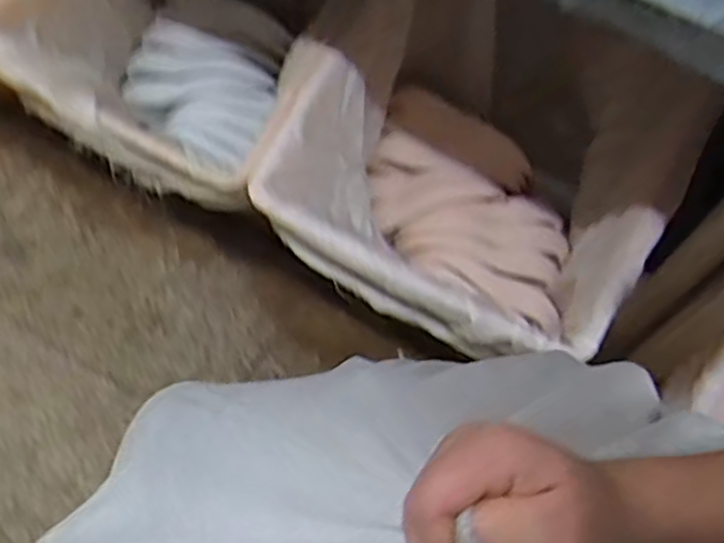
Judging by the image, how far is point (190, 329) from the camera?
56.05 inches

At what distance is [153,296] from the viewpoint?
1440 millimetres

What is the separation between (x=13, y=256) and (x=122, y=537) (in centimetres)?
104.9

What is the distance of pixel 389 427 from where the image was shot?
49.0 centimetres

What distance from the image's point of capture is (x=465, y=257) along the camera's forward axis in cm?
123.1

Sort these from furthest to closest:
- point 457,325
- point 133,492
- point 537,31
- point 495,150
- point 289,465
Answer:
point 495,150 > point 537,31 > point 457,325 > point 133,492 > point 289,465

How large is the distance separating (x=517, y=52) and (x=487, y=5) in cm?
9.8

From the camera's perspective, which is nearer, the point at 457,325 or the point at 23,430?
the point at 457,325

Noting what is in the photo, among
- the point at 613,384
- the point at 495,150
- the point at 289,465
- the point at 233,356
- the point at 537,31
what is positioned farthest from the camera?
the point at 233,356

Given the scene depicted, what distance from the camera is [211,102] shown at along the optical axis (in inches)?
53.57

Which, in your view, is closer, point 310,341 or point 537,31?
point 537,31

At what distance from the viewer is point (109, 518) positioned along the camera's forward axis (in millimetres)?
603

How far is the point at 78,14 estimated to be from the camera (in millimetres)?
1222

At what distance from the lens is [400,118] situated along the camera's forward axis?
4.224 feet

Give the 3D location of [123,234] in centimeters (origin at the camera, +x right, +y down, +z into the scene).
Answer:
(-46.9, -7.2, 150.6)

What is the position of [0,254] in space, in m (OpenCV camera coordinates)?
(-0.693, -0.032, 1.471)

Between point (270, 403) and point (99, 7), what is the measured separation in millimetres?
928

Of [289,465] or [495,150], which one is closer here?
[289,465]

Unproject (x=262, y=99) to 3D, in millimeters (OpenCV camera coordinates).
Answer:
(-170, -293, 1307)

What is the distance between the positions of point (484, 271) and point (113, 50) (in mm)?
753

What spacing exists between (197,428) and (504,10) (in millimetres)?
841

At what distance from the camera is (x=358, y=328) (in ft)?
4.485

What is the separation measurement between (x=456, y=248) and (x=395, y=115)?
9.91 inches
